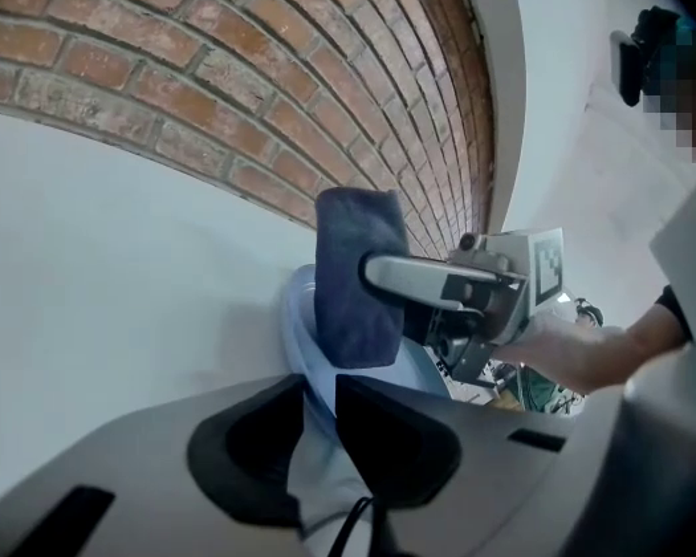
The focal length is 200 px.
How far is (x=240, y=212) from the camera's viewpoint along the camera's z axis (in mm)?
278

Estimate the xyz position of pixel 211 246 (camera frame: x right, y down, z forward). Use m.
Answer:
(-0.141, -0.035, 0.178)

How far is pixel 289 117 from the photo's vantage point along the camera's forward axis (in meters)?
0.269

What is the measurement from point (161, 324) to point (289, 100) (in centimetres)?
35.3

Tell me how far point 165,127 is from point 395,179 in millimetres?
520

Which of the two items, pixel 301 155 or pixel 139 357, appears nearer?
pixel 139 357

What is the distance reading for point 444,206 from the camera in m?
0.787

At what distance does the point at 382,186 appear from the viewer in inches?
20.06

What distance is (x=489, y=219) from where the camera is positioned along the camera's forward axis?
1.189 metres

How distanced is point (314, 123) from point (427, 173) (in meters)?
0.411

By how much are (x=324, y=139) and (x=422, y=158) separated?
0.321m

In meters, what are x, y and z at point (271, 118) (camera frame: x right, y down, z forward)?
(-0.115, -0.258, 0.255)

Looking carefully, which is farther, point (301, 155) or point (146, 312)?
point (301, 155)

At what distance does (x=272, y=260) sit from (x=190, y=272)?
0.121 metres

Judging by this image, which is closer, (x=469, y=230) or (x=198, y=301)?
(x=198, y=301)

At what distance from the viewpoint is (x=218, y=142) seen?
23.3cm

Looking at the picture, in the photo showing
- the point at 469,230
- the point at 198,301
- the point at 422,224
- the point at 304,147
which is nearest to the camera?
the point at 198,301

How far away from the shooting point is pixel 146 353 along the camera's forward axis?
2.88 inches

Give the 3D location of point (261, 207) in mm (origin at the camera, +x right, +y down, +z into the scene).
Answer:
(-168, -143, 360)

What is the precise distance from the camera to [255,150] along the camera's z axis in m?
0.277

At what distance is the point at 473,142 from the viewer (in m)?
0.581

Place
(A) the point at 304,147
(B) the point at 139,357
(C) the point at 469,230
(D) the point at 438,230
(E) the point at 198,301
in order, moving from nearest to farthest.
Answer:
1. (B) the point at 139,357
2. (E) the point at 198,301
3. (A) the point at 304,147
4. (D) the point at 438,230
5. (C) the point at 469,230

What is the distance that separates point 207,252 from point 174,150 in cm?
20.1
